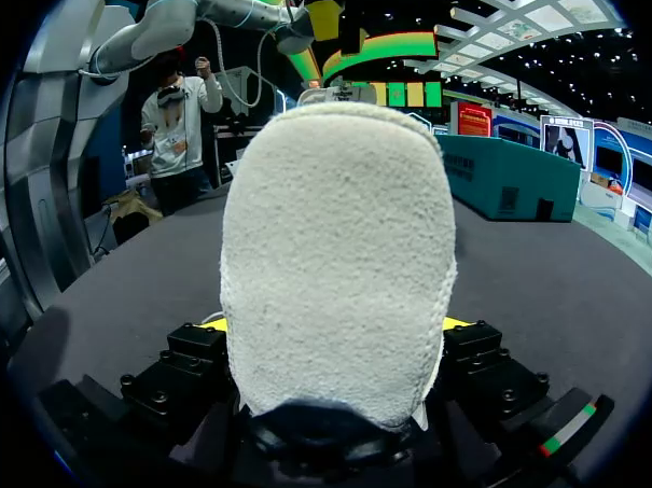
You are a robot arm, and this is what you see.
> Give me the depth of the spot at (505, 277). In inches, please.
approximately 7.0 inches
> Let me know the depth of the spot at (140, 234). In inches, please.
approximately 12.1 inches
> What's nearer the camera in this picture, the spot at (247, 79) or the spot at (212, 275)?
the spot at (212, 275)
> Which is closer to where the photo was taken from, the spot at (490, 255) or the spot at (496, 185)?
the spot at (490, 255)
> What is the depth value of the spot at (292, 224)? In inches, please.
approximately 2.0 inches
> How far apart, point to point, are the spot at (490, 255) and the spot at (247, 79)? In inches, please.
approximately 220.7 inches
